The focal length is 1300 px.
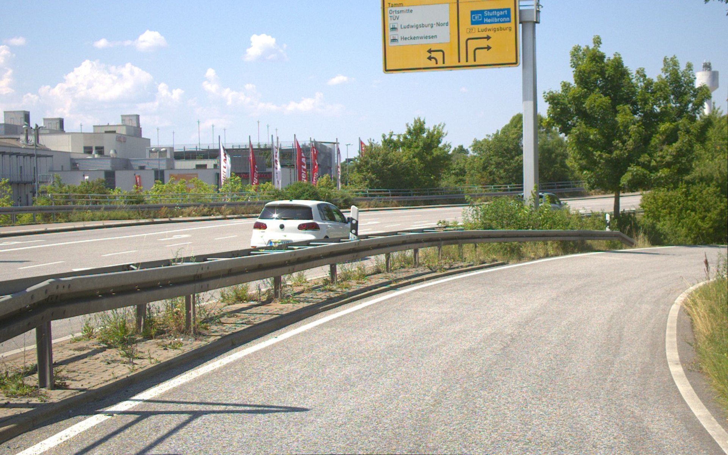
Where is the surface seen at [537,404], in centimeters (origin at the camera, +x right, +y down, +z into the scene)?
(138, 142, 1020)

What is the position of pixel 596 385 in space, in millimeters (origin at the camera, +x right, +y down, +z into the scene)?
(2053, 1411, 11320)

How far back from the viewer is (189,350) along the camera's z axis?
12371 mm

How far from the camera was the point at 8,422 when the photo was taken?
8.45m

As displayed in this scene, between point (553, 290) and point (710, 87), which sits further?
point (710, 87)

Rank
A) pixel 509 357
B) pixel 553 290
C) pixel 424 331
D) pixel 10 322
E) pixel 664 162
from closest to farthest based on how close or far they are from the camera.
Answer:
pixel 10 322 < pixel 509 357 < pixel 424 331 < pixel 553 290 < pixel 664 162

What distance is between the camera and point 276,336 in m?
14.5

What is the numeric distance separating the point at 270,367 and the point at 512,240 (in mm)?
20700

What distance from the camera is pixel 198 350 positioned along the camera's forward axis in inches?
493

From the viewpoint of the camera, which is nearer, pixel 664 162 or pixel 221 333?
pixel 221 333

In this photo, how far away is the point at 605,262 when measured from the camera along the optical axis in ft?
111

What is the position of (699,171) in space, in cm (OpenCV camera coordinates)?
(1525, -227, 5855)

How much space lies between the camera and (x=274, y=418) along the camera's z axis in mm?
9157

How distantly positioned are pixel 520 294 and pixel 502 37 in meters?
18.3

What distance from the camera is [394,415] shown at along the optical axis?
31.3 feet

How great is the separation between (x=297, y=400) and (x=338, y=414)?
28.7 inches

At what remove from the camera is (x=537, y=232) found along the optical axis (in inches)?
1353

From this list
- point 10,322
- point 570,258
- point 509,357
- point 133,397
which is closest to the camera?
point 10,322

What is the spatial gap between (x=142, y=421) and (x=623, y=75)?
4171cm

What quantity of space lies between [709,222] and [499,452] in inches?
1966

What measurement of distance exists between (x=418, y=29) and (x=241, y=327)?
26.2 m

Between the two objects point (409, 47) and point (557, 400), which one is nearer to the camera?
point (557, 400)

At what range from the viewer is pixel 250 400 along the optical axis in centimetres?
995
